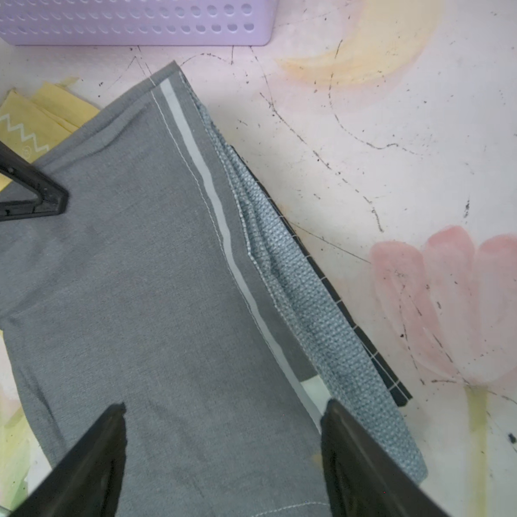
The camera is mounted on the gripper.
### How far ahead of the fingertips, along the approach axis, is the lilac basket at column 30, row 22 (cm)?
30.0cm

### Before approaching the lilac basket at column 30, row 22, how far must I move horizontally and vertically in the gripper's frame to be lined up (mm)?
left: 198mm, up: 153mm

